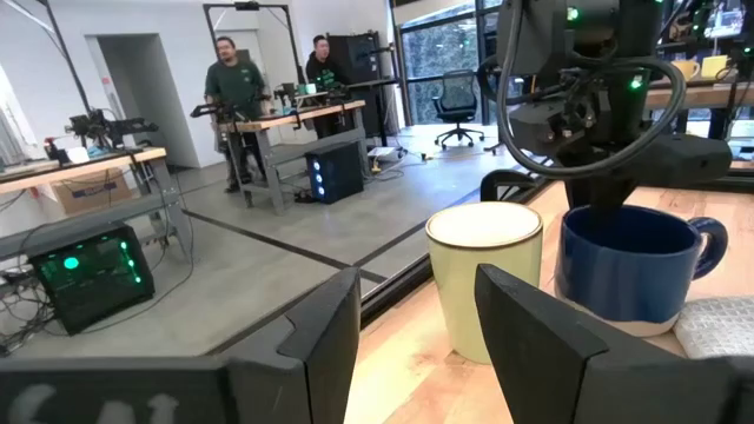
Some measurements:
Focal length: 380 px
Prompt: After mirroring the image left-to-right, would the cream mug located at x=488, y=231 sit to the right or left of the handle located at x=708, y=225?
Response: right

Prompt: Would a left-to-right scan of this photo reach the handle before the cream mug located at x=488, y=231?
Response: no

